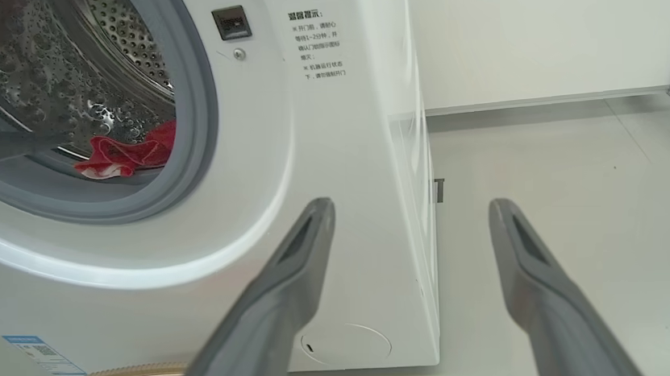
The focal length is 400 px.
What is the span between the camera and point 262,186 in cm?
33.9

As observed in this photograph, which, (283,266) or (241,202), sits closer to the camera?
(283,266)

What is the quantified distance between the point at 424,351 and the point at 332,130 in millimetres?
293

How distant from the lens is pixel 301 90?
0.856 feet

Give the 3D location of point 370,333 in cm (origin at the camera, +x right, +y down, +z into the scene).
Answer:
(3.9, 15.5, 42.5)

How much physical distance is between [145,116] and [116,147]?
0.226 m

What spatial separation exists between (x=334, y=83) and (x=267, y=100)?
0.058 m

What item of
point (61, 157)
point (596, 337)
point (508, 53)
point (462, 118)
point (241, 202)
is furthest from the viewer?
point (462, 118)

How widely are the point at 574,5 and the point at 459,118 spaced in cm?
34.8

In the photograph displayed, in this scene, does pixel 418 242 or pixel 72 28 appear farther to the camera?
pixel 72 28

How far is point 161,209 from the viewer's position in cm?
37.6

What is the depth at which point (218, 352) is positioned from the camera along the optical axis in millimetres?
65

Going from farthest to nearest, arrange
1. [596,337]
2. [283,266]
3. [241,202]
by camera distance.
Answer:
1. [241,202]
2. [283,266]
3. [596,337]

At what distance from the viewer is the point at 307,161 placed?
0.296 metres

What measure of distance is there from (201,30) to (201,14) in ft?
0.035

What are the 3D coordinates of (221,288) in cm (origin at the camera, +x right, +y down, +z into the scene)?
(-10.8, 9.7, 40.6)

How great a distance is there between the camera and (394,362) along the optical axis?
45.9cm

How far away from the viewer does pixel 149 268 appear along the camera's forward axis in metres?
0.431

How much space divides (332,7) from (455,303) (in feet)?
1.469

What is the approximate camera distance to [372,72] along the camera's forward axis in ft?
0.813

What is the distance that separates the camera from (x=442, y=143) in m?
0.867

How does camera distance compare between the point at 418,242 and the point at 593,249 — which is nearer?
the point at 418,242

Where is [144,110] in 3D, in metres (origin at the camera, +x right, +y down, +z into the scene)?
(-0.282, -0.117, 0.633)
